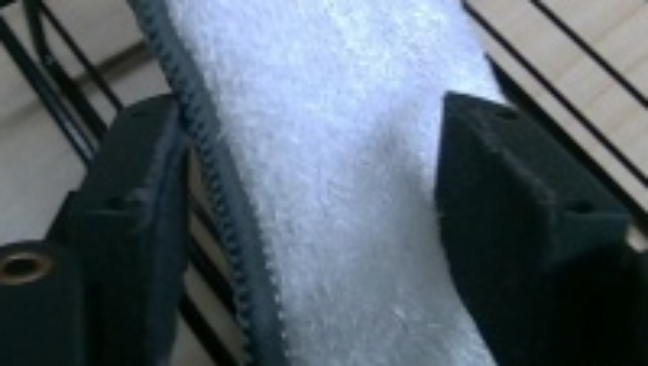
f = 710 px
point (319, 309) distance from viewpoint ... 100 mm
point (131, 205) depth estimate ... 72 mm
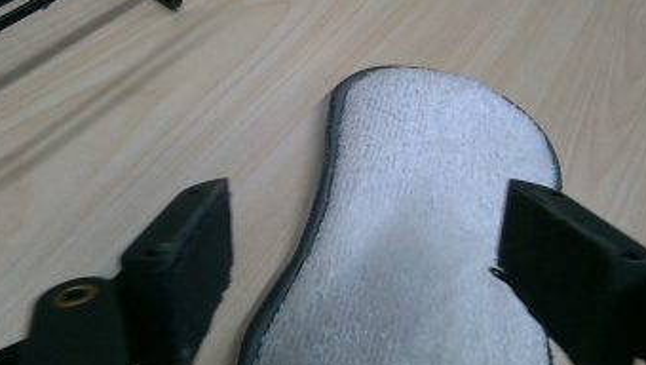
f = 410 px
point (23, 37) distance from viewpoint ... 167 mm
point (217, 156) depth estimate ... 159 mm
